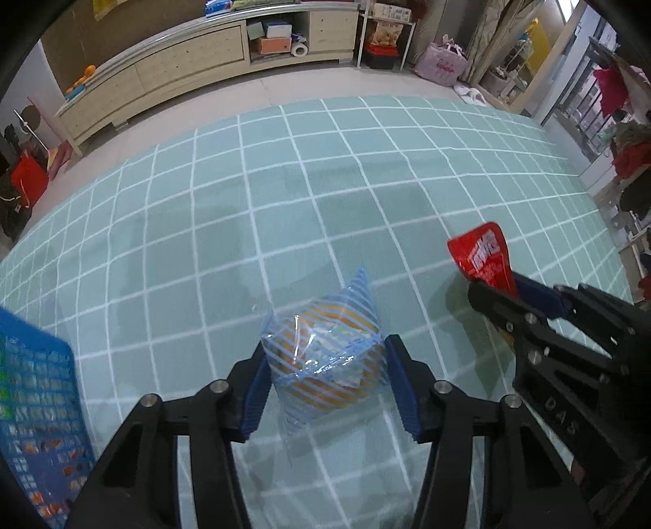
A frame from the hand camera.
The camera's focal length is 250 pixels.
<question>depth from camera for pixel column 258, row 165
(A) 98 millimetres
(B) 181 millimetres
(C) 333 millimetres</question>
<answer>B</answer>
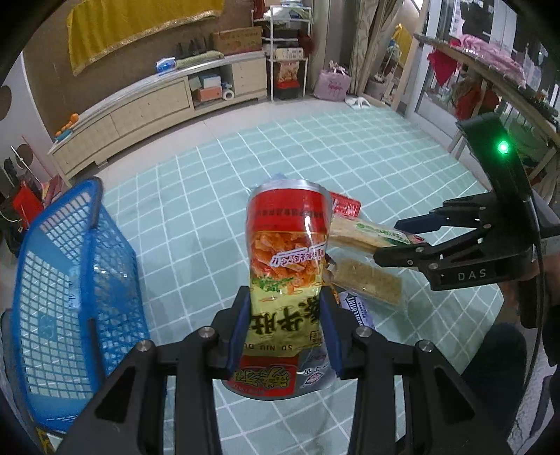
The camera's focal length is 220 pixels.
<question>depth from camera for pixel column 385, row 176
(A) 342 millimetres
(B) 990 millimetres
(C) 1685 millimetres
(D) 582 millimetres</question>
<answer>A</answer>
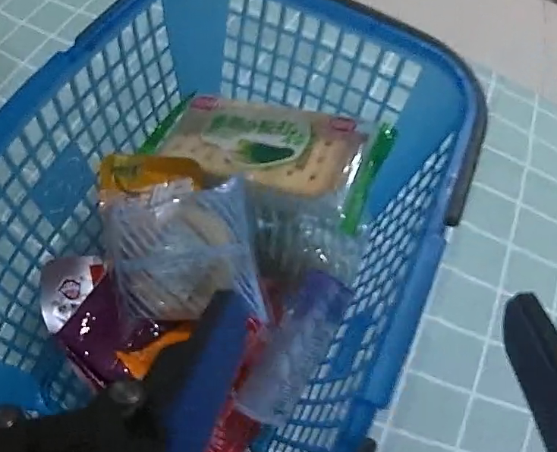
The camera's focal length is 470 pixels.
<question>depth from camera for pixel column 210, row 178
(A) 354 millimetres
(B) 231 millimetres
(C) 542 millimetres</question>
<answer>B</answer>
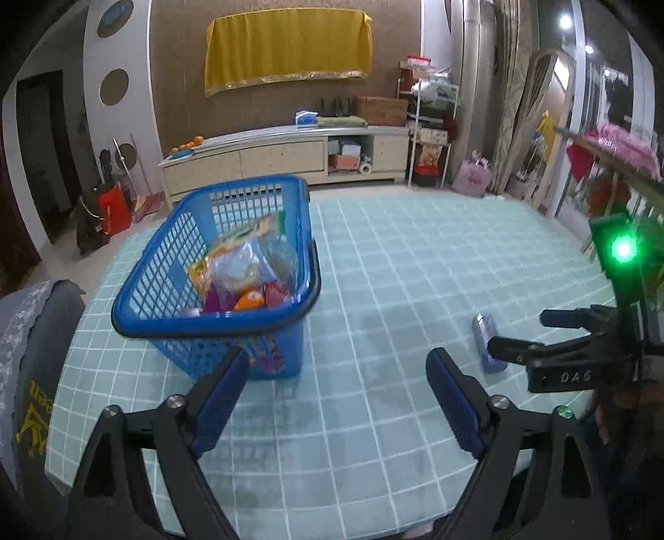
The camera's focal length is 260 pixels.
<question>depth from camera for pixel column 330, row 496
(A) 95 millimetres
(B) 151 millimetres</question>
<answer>B</answer>
